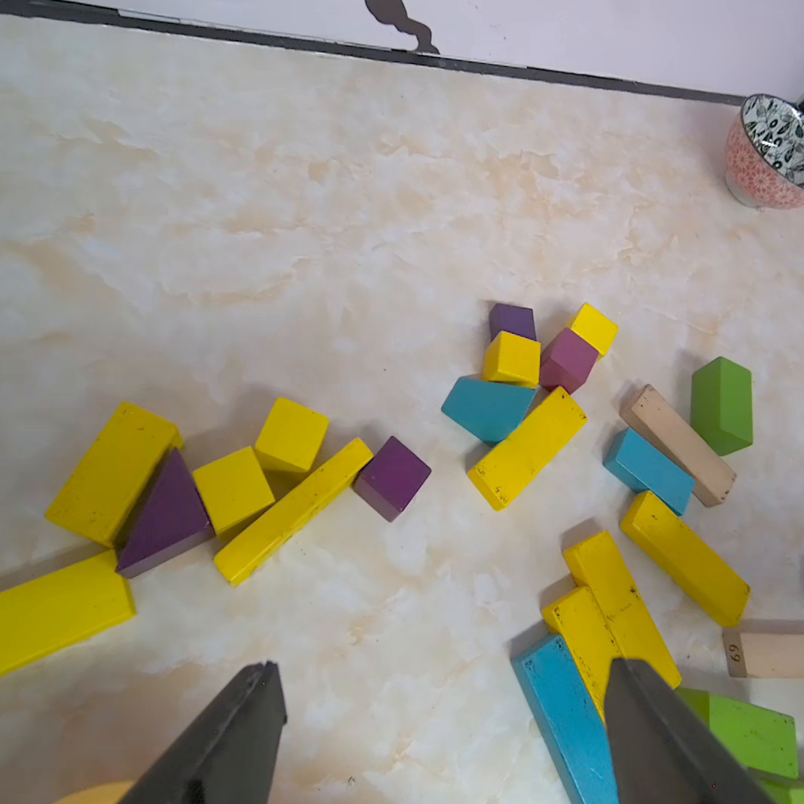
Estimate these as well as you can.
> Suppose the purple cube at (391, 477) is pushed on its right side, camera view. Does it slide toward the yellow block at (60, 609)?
yes
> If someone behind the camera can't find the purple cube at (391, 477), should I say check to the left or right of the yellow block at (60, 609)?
right
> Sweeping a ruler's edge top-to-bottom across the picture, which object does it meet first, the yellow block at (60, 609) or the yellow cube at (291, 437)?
the yellow cube
